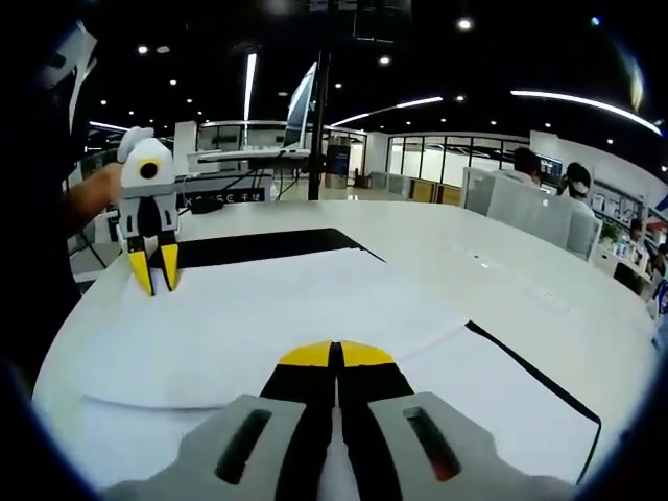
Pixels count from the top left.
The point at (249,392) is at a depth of 0.10 m.
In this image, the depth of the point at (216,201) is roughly 0.53 m.
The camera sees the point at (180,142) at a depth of 4.31 m.
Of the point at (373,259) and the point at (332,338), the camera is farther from the point at (373,259).
